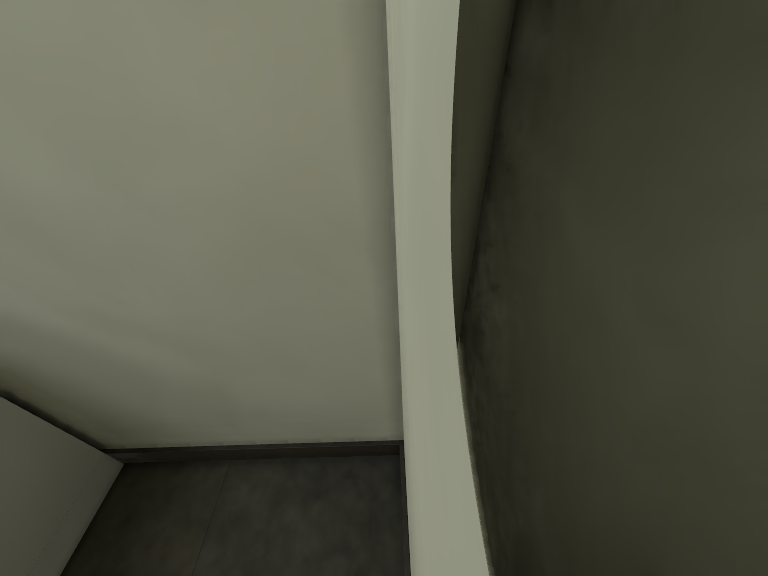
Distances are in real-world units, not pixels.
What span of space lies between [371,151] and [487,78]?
12.0 cm

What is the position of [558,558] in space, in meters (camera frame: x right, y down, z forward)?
(0.121, 0.187, 0.208)

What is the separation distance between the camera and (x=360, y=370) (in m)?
0.57

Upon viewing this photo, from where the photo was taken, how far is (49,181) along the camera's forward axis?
0.32m

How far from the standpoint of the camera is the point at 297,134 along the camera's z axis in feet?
0.96

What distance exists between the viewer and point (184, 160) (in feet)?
1.02

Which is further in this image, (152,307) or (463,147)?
(152,307)

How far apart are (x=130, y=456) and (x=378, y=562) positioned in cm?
71.7

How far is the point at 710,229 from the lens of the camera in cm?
9.8

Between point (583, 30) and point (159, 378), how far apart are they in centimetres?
75.6

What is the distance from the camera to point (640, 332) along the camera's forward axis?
128 mm

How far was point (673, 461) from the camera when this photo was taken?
11.6 centimetres

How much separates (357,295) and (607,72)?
1.147 feet

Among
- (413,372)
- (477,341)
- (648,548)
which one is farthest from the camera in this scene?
(477,341)

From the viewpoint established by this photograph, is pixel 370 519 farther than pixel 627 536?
Yes

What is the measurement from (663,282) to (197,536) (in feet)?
3.35

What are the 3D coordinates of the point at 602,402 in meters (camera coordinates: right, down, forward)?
(0.112, 0.059, 0.155)

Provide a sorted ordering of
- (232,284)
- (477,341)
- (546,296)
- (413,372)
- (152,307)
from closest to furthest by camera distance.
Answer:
(413,372), (546,296), (477,341), (232,284), (152,307)

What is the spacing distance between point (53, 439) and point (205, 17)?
0.95 m

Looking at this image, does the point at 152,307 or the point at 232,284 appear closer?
the point at 232,284

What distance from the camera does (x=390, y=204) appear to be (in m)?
0.34

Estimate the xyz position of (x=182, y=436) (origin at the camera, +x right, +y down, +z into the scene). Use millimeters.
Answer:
(-515, 379, 768)

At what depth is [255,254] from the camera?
0.39 metres
